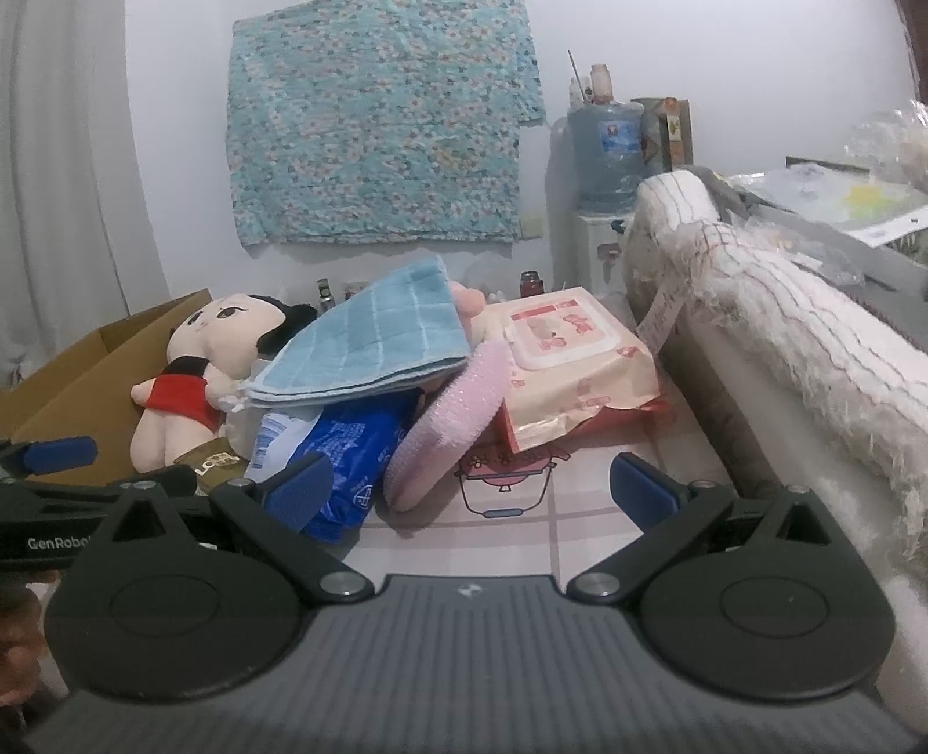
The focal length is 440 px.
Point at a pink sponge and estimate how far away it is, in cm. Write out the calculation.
Pixel: (468, 404)
Edge pixels: (428, 409), (472, 444)
Size in the image = √((472 − 428)² + (444 − 409)²) = 56 px
Actual size ≈ 3.2 cm
Distance = focal length × actual size / size in the image = 440 × 3.2 / 56 = 25.1 cm
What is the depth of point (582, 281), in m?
1.67
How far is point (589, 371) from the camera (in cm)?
29.8
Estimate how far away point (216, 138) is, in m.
1.51
